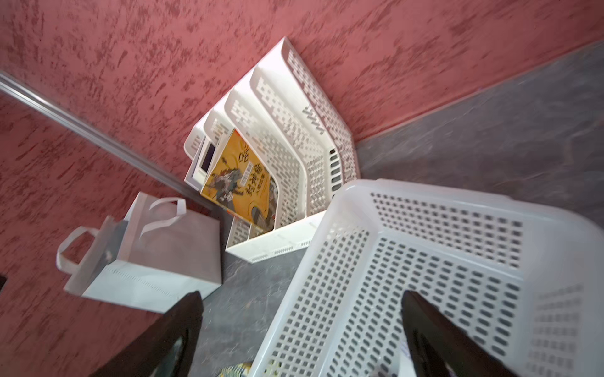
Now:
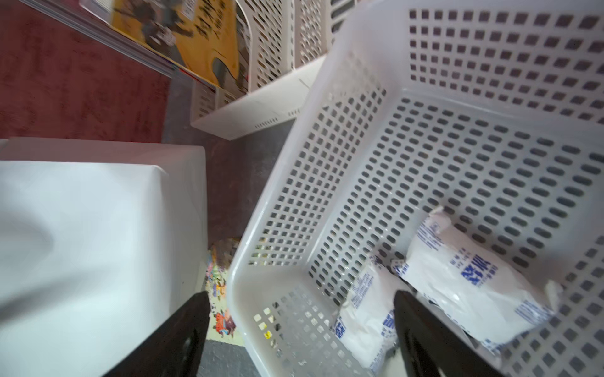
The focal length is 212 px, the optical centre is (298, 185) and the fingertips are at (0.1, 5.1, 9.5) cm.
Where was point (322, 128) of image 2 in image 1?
[324, 257]
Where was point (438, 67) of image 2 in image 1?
[398, 221]
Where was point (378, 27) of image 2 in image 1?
[356, 199]
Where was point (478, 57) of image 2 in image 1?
[422, 220]
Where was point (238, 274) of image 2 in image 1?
out of view
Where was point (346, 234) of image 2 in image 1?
[349, 356]
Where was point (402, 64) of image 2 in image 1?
[376, 217]
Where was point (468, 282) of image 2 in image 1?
out of view
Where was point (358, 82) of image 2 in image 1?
[347, 228]
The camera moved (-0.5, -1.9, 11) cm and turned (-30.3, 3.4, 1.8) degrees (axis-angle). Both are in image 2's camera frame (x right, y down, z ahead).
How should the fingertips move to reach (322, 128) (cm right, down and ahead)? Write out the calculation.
Match in image 1: (324, 257)
Lens distortion: small, but non-square pixels can throw off triangulation
Depth ≈ 22.8 cm
Right of the camera ≈ 2.7 cm
Down from the camera ≈ -5.7 cm
From the fingertips = (right, down, depth) − fingertips = (2.7, -5.7, 22.8) − (0.1, 5.1, 9.5) = (2.6, -10.8, 13.3) cm
Would closing now pinch that exact spot? no
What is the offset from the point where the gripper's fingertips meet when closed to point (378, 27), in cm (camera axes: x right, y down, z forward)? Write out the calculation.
Match in image 1: (356, 199)
Lens distortion: small, but non-square pixels can throw off triangulation
Depth ≈ 19.4 cm
Right of the camera ≈ 7.4 cm
Down from the camera ≈ -13.5 cm
From the fingertips = (right, down, depth) − fingertips = (7.4, -13.5, 19.4) − (0.1, 5.1, 9.5) = (7.3, -18.6, 9.9) cm
Would closing now pinch that exact spot? no
